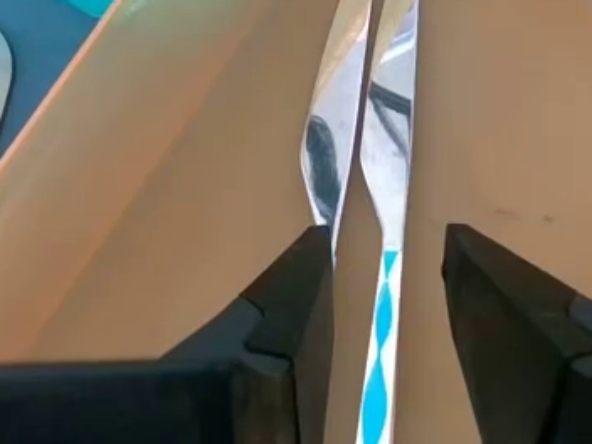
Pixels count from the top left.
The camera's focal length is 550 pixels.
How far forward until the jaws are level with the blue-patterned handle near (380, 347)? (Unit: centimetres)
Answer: 4.9 centimeters
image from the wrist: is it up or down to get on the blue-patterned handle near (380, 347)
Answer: down
